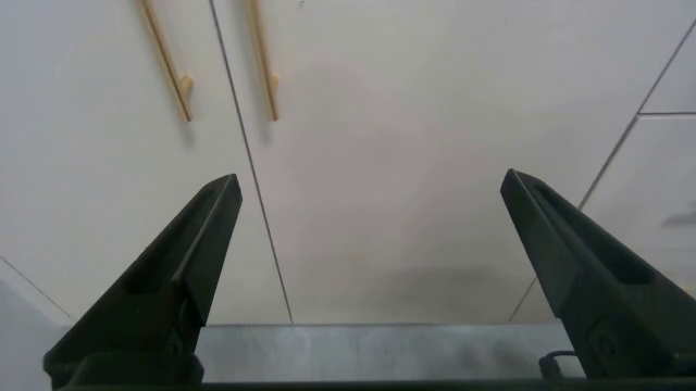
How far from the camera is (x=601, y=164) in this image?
0.38 metres

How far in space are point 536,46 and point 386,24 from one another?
0.13 meters

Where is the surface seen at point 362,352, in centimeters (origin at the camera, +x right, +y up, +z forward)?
(3.4, -31.7, 73.5)

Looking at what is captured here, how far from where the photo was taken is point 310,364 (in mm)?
723

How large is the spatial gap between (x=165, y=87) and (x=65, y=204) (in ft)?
0.78

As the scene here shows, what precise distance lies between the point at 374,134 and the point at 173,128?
0.20 m

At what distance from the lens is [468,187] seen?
1.318 ft

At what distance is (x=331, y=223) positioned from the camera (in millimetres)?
447

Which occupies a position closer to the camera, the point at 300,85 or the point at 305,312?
the point at 300,85

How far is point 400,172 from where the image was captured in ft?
1.26

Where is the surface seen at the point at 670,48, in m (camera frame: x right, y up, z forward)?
(0.271, 0.128, 0.290)

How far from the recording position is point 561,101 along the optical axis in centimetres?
32.4

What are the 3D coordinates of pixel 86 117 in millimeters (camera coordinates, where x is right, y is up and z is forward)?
(-252, 81, 338)

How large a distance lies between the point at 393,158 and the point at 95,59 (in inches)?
11.15

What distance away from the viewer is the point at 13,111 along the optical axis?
334 millimetres

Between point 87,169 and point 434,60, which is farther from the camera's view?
point 87,169

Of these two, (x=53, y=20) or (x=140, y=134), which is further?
(x=140, y=134)

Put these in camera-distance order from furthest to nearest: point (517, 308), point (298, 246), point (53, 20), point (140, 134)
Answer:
point (517, 308)
point (298, 246)
point (140, 134)
point (53, 20)

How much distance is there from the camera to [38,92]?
0.32 metres

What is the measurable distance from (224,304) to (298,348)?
225 millimetres

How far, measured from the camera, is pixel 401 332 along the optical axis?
764 mm

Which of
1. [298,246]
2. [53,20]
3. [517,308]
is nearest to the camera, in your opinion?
[53,20]

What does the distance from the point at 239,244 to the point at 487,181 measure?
32.7 centimetres
